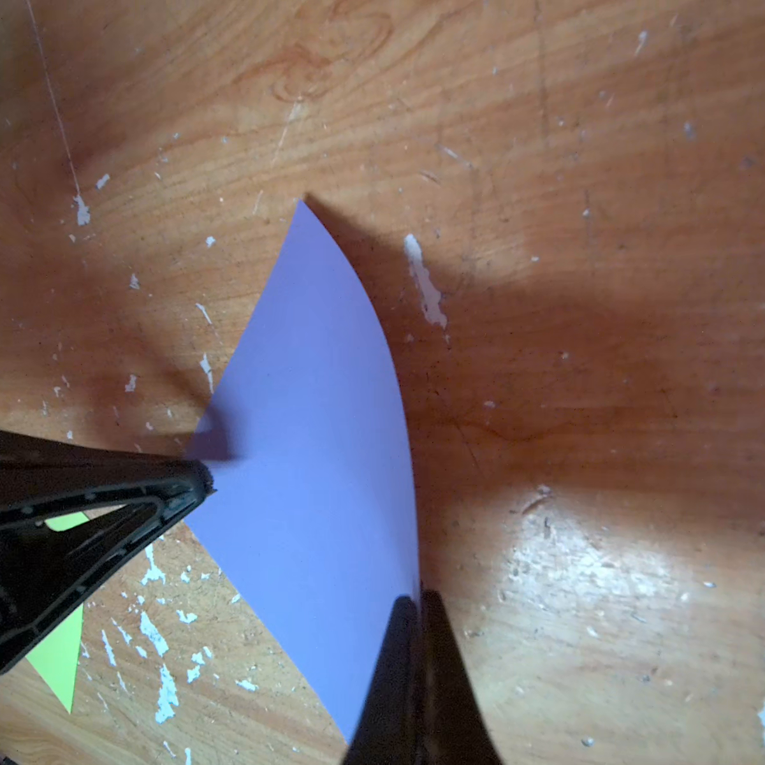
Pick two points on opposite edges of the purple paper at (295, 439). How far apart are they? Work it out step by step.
Real span ~ 16.4 cm
Opposite edges: (282, 246), (313, 689)
Span in pixels = sqrt((313 - 282)**2 + (689 - 246)**2) = 444 px
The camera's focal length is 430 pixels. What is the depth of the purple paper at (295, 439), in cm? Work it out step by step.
Depth = focal length * real span / span in pixels = 430 * 16.4 / 444 = 15.9 cm
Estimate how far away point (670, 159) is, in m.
0.10
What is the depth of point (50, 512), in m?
0.13
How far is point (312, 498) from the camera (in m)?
0.16
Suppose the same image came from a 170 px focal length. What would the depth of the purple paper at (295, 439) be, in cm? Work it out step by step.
Depth = focal length * real span / span in pixels = 170 * 16.4 / 444 = 6.3 cm
